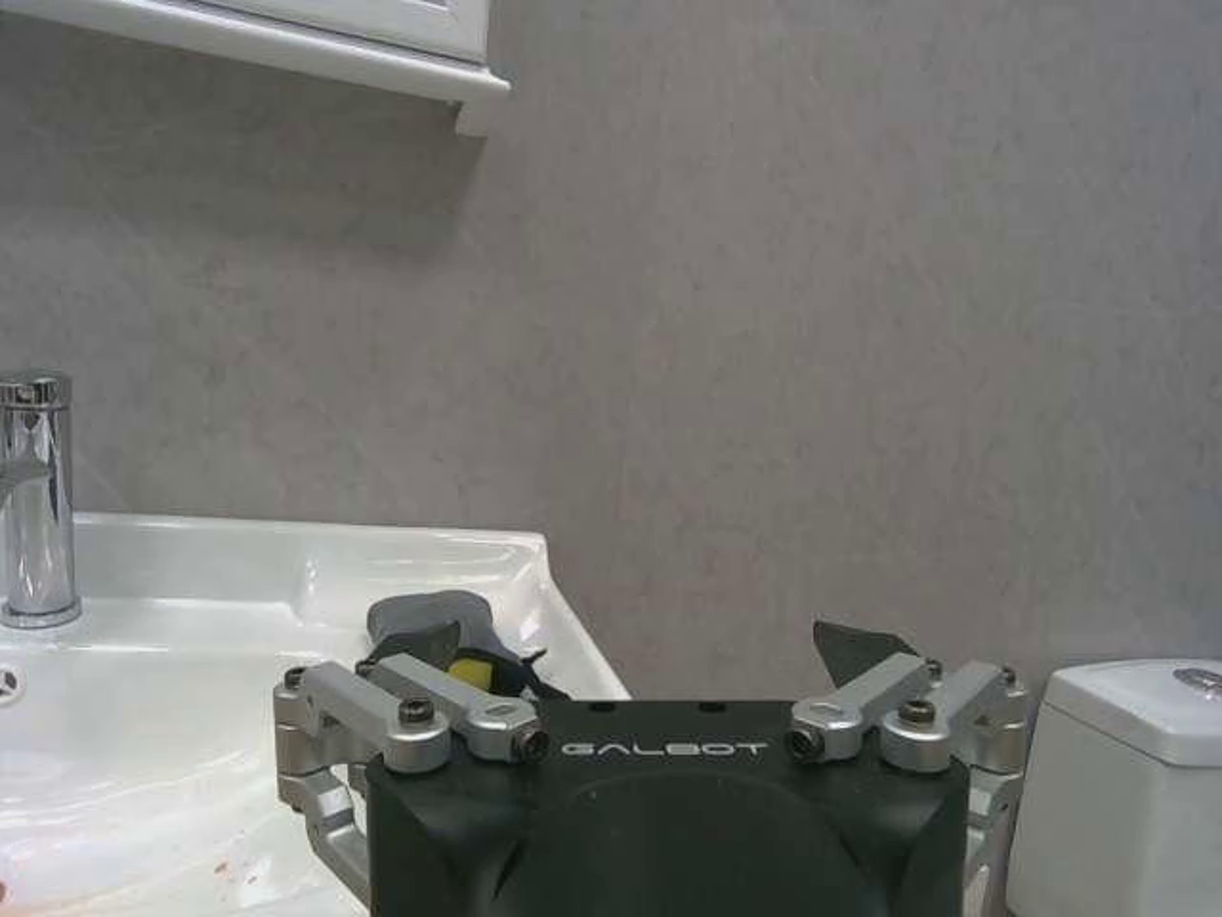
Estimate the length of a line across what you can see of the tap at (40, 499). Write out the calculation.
Actual span ≈ 19.5 cm
Edges: (40, 371), (40, 627)
Span in the image = 627 - 371 = 256 px
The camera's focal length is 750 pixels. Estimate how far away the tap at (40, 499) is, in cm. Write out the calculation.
Distance from the camera = focal length * actual span / span in the image = 750 * 19.5 / 256 = 57.1 cm
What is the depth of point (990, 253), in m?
0.852
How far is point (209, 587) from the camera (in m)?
0.645
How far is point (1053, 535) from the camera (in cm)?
93.8
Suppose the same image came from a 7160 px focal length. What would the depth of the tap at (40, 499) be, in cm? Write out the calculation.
Distance from the camera = focal length * actual span / span in the image = 7160 * 19.5 / 256 = 545.4 cm
